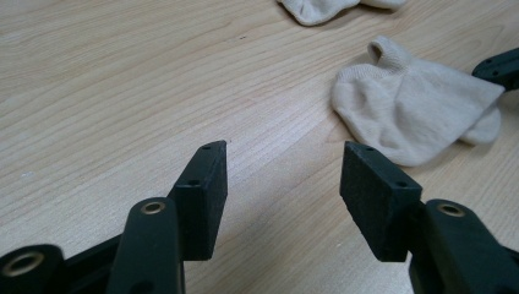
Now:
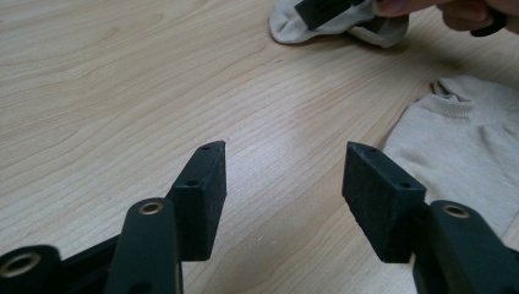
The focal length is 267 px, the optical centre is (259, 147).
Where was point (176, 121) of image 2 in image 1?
[121, 95]
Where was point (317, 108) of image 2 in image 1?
[278, 87]
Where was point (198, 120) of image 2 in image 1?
[146, 95]
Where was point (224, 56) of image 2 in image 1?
[184, 30]
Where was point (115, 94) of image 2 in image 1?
[56, 64]
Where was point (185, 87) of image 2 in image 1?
[136, 60]
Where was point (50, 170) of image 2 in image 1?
out of view
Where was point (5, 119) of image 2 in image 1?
out of view
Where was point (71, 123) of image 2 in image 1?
out of view
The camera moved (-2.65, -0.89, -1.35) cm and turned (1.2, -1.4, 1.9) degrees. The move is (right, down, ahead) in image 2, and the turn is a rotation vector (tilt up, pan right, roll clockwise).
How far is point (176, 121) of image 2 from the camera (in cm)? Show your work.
Match in image 1: (121, 95)
Lens distortion: small
Without the rotation = (121, 95) rotated by (-1.2, 1.4, -1.9) degrees = (128, 106)
Parallax in x = 128 - 176 = -48 px
Pixels from centre = 128 - 259 = -131 px
Depth = (focal length × move right - pixels from centre × move ahead) / parallax = (267 × (-2.65) - (-131) × (-1.35)) / (-48) = (-707.55 - 176.85) / (-48) = -884.4 / (-48) = 18.4 cm
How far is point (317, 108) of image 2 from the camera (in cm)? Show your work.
Match in image 1: (278, 87)
Lens distortion: small
Without the rotation = (278, 87) rotated by (-1.2, 1.4, -1.9) degrees = (283, 92)
Parallax in x = 283 - 317 = -34 px
Pixels from centre = 283 - 259 = 24 px
Depth = (focal length × move right - pixels from centre × move ahead) / parallax = (267 × (-2.65) - 24 × (-1.35)) / (-34) = (-707.55 - (-32.4)) / (-34) = -675.15 / (-34) = 19.9 cm
